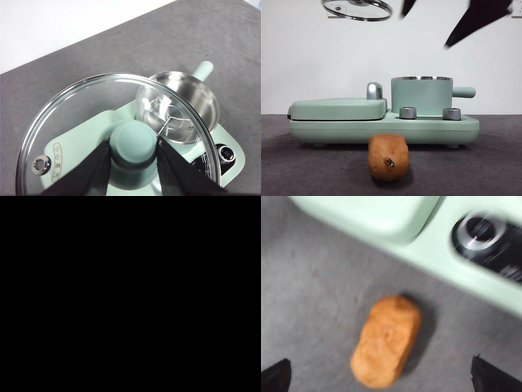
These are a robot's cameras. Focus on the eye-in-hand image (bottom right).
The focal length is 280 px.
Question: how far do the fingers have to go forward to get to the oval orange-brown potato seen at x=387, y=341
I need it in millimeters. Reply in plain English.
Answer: The approach depth from the fingertips to the oval orange-brown potato seen at x=387, y=341 is about 121 millimeters.

